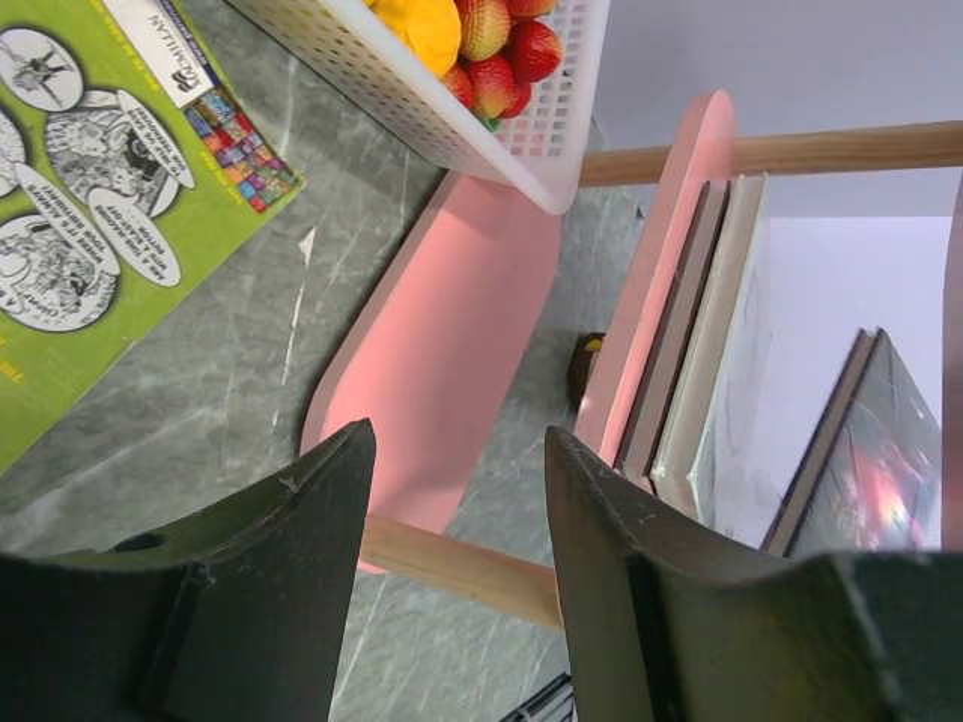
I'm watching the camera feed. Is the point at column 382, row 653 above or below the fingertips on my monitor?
below
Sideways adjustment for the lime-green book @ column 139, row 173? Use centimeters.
left by 13.1
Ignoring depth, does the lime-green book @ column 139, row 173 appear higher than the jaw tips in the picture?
yes
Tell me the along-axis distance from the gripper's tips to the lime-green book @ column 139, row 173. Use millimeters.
123
